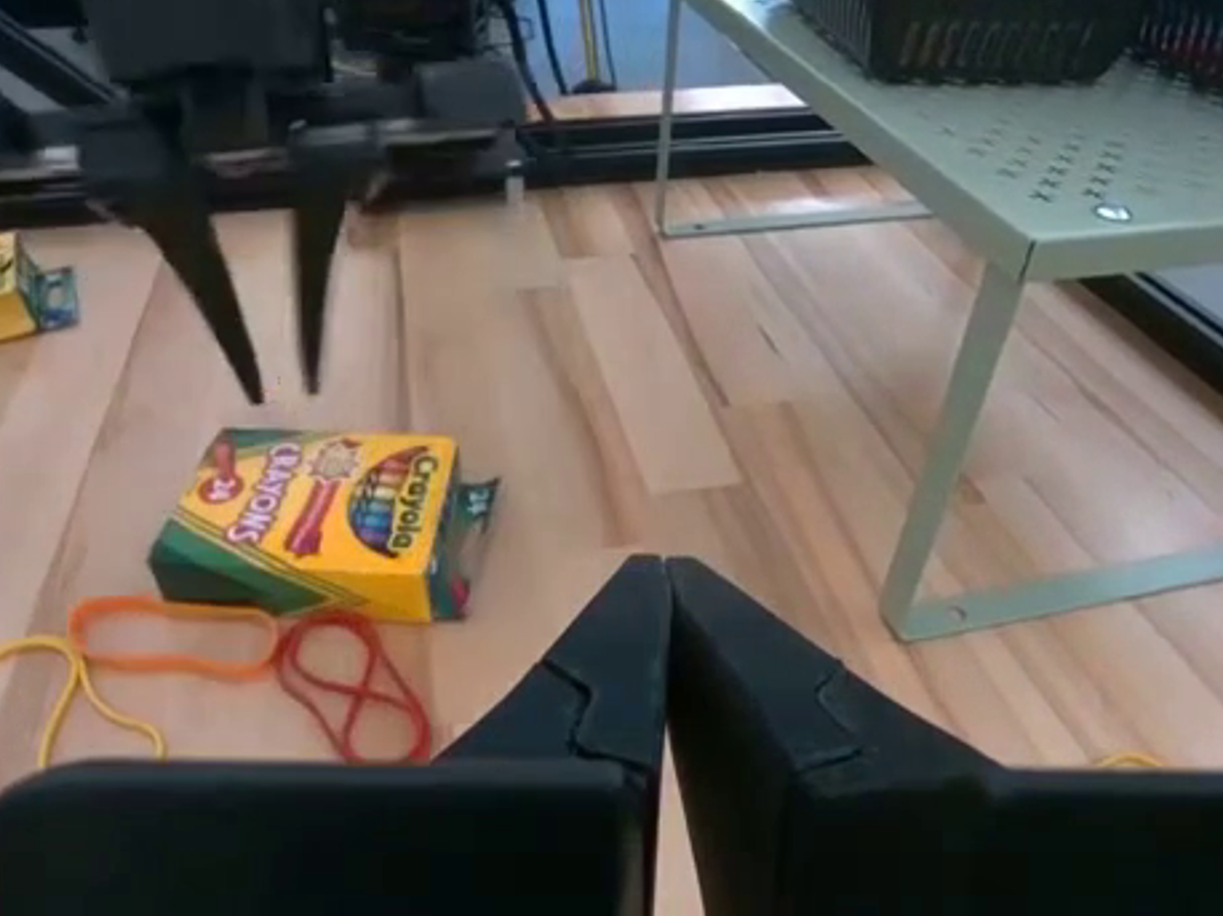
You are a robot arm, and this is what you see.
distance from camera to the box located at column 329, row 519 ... 30.7 centimeters
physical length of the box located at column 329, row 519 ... 11.1 centimeters
